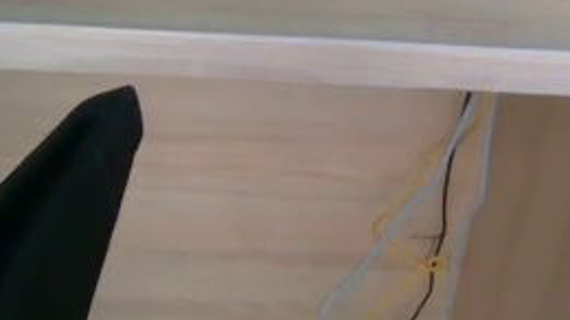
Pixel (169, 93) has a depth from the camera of 75.2 centimetres.
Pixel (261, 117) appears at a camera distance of 75.8 centimetres.
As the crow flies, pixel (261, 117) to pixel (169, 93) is 9.7 centimetres.
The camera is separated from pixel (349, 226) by 84.8 centimetres.
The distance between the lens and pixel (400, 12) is 24.2 centimetres.
